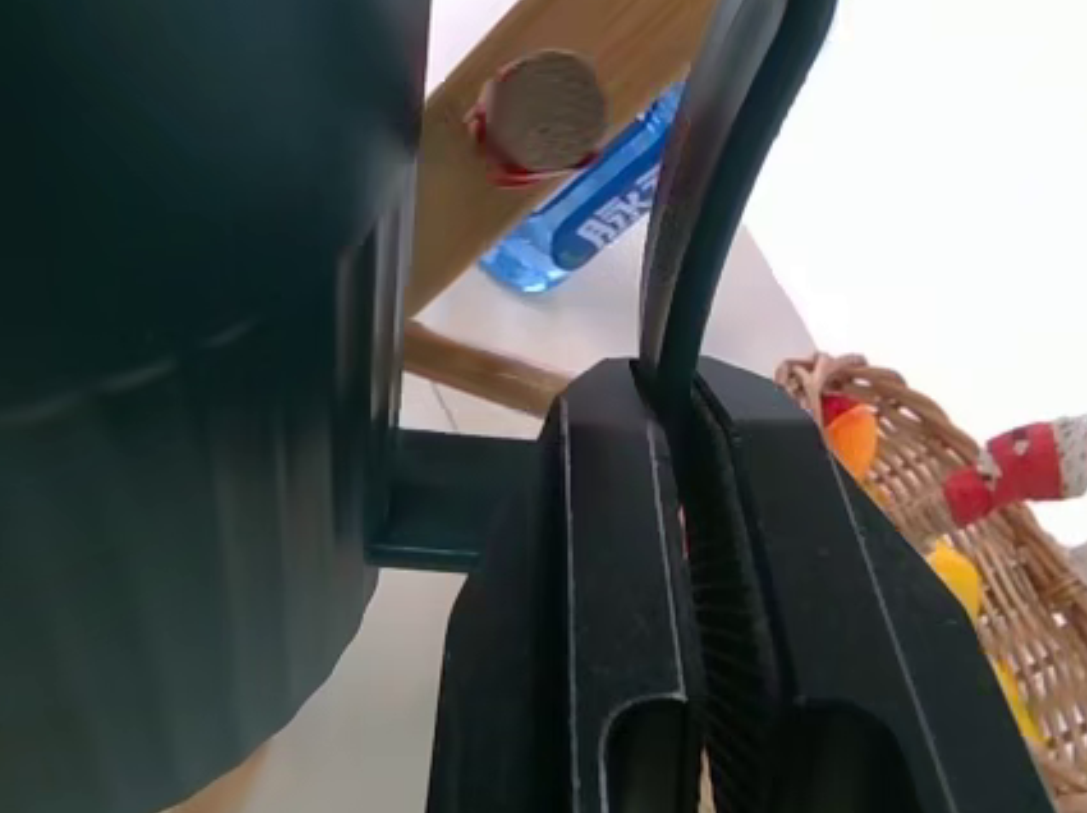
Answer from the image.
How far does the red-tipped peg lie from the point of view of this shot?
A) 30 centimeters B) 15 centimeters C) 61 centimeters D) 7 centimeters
B) 15 centimeters
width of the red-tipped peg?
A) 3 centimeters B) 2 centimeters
B) 2 centimeters
